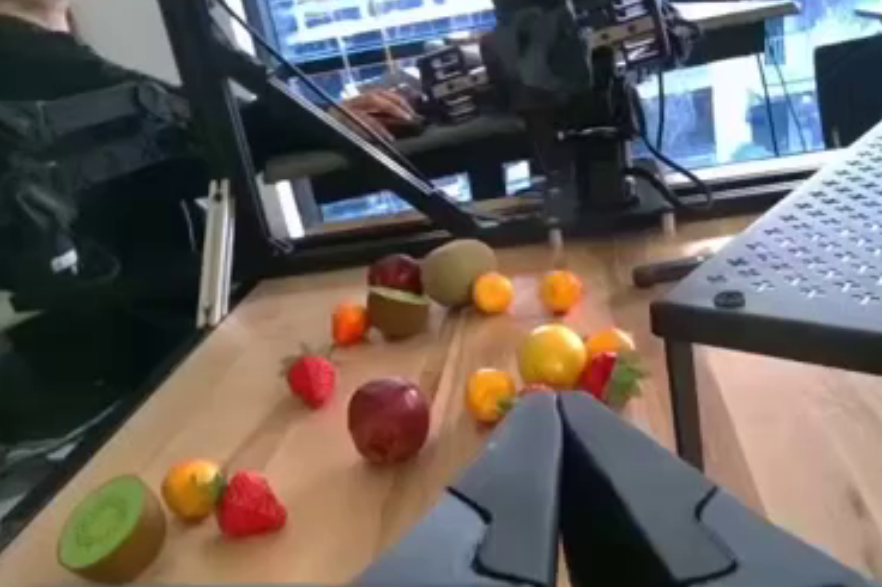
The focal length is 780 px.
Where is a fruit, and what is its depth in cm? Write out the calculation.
Position in the image: (389, 408)
Edges: (388, 379), (388, 463)
Span in the image = 463 - 379 = 84 px
Real span ≈ 4.6 cm
Depth = focal length * real span / span in the image = 780 * 4.6 / 84 = 42.7 cm
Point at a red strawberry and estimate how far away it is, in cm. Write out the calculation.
Position in the image: (250, 511)
Edges: (251, 473), (251, 535)
Span in the image = 535 - 473 = 62 px
Real span ≈ 3.1 cm
Depth = focal length * real span / span in the image = 780 * 3.1 / 62 = 39.0 cm
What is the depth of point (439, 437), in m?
0.460
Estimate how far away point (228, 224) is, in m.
0.755
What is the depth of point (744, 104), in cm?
344.1
